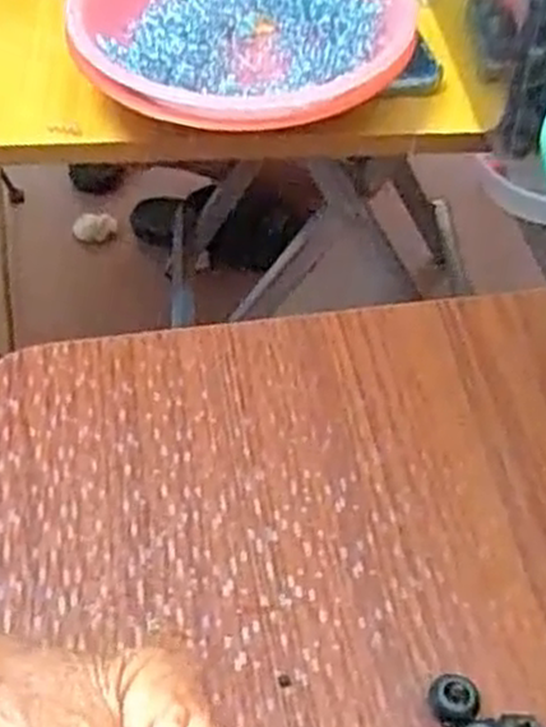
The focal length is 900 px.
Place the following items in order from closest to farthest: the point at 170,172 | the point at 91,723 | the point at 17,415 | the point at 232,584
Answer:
the point at 91,723, the point at 232,584, the point at 17,415, the point at 170,172

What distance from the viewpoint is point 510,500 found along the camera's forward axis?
33.8 centimetres

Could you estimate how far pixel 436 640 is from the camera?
30.2 cm

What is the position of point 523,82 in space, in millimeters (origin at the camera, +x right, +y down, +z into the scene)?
(142, -159, 535)

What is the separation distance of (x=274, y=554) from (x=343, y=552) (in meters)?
0.025

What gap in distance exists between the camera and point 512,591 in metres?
0.317

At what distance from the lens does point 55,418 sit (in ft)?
1.172

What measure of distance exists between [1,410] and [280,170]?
80.4 centimetres

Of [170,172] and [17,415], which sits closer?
[17,415]

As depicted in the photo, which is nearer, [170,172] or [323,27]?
[323,27]

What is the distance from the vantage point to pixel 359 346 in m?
0.387

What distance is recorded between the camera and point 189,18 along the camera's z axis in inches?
22.38

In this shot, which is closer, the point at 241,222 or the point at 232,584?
the point at 232,584

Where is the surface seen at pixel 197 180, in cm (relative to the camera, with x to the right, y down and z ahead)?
(-9.7, -23.1, 116.6)

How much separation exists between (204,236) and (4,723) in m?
1.035

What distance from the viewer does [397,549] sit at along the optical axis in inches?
12.79

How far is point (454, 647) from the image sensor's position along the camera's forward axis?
0.992 ft

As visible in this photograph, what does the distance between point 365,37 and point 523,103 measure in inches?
3.86

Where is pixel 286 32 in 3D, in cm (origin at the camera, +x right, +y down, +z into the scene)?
(0.8, -20.0, 56.8)

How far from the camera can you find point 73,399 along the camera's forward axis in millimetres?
362

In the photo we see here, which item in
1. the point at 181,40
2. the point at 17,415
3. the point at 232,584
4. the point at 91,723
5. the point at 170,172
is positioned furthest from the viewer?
the point at 170,172

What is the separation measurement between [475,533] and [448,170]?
0.983m

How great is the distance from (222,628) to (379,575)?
0.059 m
